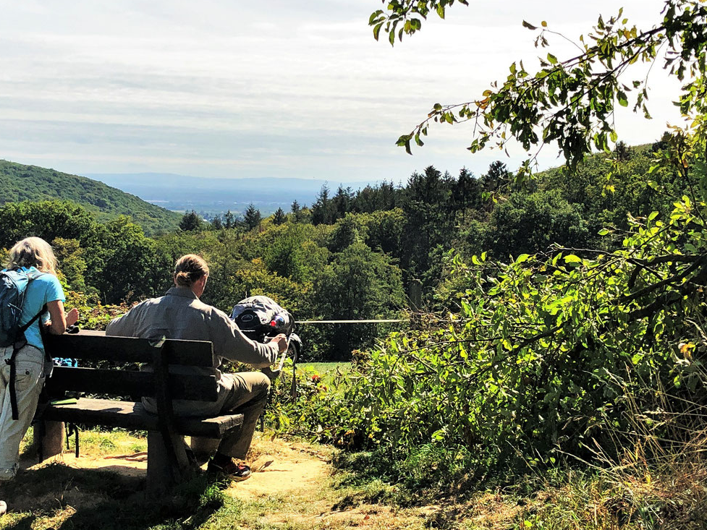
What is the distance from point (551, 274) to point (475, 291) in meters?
0.95

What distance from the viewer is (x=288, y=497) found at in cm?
597

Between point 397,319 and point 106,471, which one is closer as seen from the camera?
point 106,471

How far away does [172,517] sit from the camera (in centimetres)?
532

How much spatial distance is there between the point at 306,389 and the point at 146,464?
16.8ft

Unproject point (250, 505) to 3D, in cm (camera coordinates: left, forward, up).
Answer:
(69, 569, -161)

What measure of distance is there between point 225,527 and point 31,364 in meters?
1.60

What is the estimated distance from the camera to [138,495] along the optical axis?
5.61 metres

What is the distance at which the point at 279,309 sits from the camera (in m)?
7.08

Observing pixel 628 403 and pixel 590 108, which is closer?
pixel 628 403

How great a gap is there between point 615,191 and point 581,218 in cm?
6193

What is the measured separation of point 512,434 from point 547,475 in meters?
0.84

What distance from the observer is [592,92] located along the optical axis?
20.0ft

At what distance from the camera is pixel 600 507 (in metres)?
3.64

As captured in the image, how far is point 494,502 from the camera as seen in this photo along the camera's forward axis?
17.0 feet

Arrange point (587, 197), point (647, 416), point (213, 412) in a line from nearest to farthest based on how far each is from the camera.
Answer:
point (647, 416) → point (213, 412) → point (587, 197)

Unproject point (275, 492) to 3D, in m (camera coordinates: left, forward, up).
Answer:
(0.56, 6.07, -1.62)

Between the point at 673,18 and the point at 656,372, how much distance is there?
253cm

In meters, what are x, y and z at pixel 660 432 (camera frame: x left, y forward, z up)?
(-1.67, 4.81, -0.92)

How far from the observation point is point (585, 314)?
5.88 meters

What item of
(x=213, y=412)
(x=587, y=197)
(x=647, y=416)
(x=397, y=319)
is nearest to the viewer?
(x=647, y=416)

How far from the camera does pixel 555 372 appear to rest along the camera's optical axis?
5829mm
